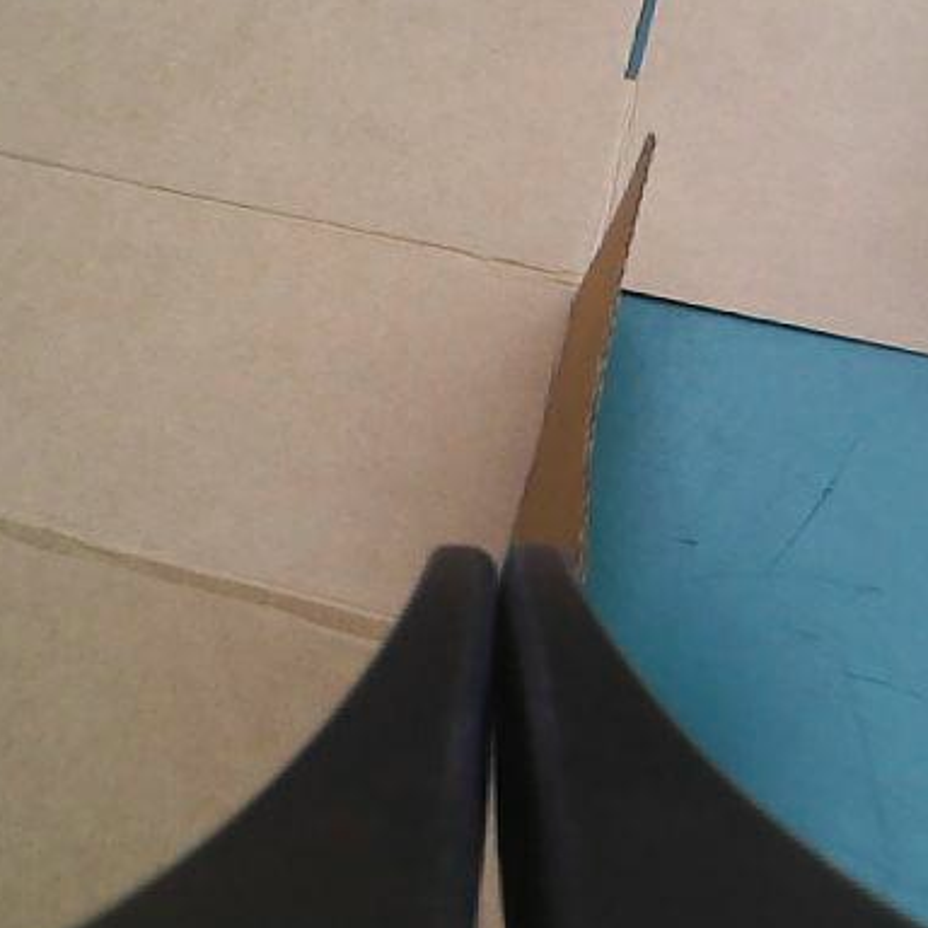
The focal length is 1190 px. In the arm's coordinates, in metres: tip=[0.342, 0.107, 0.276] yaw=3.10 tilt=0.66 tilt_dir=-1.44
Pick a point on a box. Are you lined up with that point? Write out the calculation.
Box: pixel (148, 230)
Going straight down, the gripper lands at: (578, 655)
Gap right in the picture ≈ -0.124 m
Gap up in the picture ≈ 0.117 m
Picture right, in the arm's axes = (cos(yaw), sin(yaw)) = (cos(3.10), sin(3.10)) = (-0.999, 0.042)
Picture up, in the arm's axes = (-sin(yaw), cos(yaw)) = (-0.042, -0.999)
Move = gap right * picture right + gap up * picture up = -0.124 * (-0.999, 0.042) + 0.117 * (-0.042, -0.999) = (0.119, -0.122) m
New position = tip + move = (0.342, 0.107) + (0.119, -0.122) = (0.461, -0.015) m
Length of the move = sqrt(0.119^2 + (-0.122)^2) = 0.170 m
Lined up (within 0.02 m)? 0.170 >= 0.02, so no
